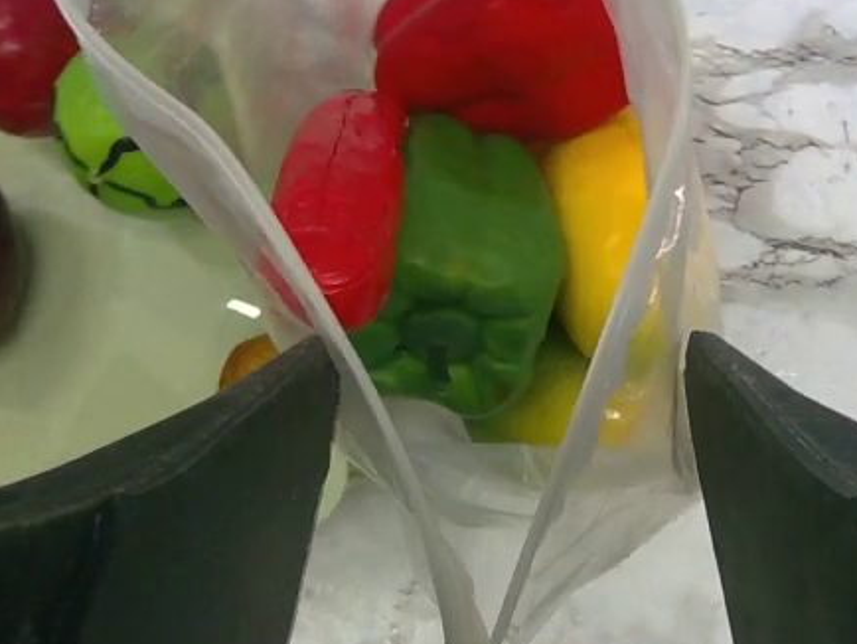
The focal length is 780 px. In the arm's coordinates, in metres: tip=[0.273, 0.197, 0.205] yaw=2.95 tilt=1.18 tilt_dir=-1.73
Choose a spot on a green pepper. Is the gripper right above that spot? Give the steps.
Green pepper: at (480, 340)
Going straight down, the gripper lands at: (566, 431)
Error right in the image ≈ -0.015 m
Error up in the image ≈ 0.013 m
Image right, in the arm's axes = (cos(yaw), sin(yaw)) = (cos(2.95), sin(2.95)) = (-0.982, 0.190)
Image up, in the arm's axes = (-sin(yaw), cos(yaw)) = (-0.190, -0.982)
Move = error right * image right + error up * image up = -0.015 * (-0.982, 0.190) + 0.013 * (-0.190, -0.982) = (0.012, -0.016) m
Target = tip + move = (0.273, 0.197) + (0.012, -0.016) = (0.285, 0.181) m
Length of the move = sqrt(0.012^2 + (-0.016)^2) = 0.02000 m
Lined up (within 0.02 m)? 0.02000 >= 0.02, so no
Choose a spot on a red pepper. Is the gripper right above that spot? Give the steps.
Red pepper: at (498, 38)
Going straight down, the gripper lands at: (566, 431)
Error right in the image ≈ -0.008 m
Error up in the image ≈ 0.095 m
Image right, in the arm's axes = (cos(yaw), sin(yaw)) = (cos(2.95), sin(2.95)) = (-0.982, 0.190)
Image up, in the arm's axes = (-sin(yaw), cos(yaw)) = (-0.190, -0.982)
Move = error right * image right + error up * image up = -0.008 * (-0.982, 0.190) + 0.095 * (-0.190, -0.982) = (-0.010, -0.095) m
Target = tip + move = (0.273, 0.197) + (-0.010, -0.095) = (0.263, 0.102) m
Length of the move = sqrt((-0.010)^2 + (-0.095)^2) = 0.096 m
Lined up (within 0.02 m)? 0.096 >= 0.02, so no
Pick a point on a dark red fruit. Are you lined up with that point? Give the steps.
Dark red fruit: at (2, 40)
Going straight down, the gripper lands at: (566, 431)
Error right in the image ≈ -0.227 m
Error up in the image ≈ 0.156 m
Image right, in the arm's axes = (cos(yaw), sin(yaw)) = (cos(2.95), sin(2.95)) = (-0.982, 0.190)
Image up, in the arm's axes = (-sin(yaw), cos(yaw)) = (-0.190, -0.982)
Move = error right * image right + error up * image up = -0.227 * (-0.982, 0.190) + 0.156 * (-0.190, -0.982) = (0.193, -0.196) m
Target = tip + move = (0.273, 0.197) + (0.193, -0.196) = (0.466, 0.001) m
Length of the move = sqrt(0.193^2 + (-0.196)^2) = 0.275 m
Lined up (within 0.02 m)? 0.275 >= 0.02, so no
